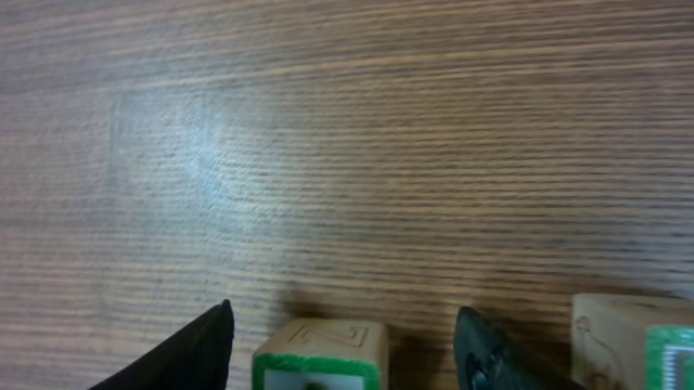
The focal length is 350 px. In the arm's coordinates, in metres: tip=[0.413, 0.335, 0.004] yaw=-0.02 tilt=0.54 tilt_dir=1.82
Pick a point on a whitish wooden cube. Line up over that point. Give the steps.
Whitish wooden cube: pixel (326, 353)
Spot straight below the gripper: (343, 322)
Error right in the picture: about -0.002 m
Error up in the picture: about -0.005 m
Picture right, in the arm's axes = (cos(yaw), sin(yaw)) = (cos(-0.02), sin(-0.02)) = (1.000, -0.020)
Picture up, in the arm's axes = (-sin(yaw), cos(yaw)) = (0.020, 1.000)
Move = error right * picture right + error up * picture up = -0.002 * (1.000, -0.020) + (-0.005) * (0.020, 1.000) = (-0.002, -0.005) m
Target = tip + move = (0.413, 0.335) + (-0.002, -0.005) = (0.411, 0.330) m
Distance to move = sqrt((-0.002)^2 + (-0.005)^2) = 0.005 m
Lined up to begin with (within 0.02 m)? 0.005 < 0.02, so yes
